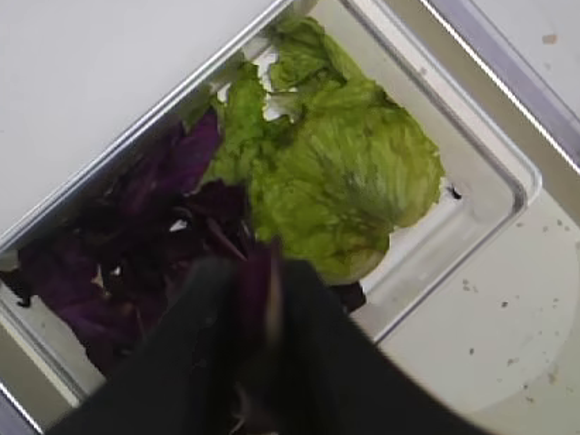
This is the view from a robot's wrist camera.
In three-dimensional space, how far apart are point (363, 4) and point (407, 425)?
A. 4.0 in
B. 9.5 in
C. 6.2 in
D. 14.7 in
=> B
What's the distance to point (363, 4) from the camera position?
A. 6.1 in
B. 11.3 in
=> B
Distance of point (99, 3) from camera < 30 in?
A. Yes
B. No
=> A
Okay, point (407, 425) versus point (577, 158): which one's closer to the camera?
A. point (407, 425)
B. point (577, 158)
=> A
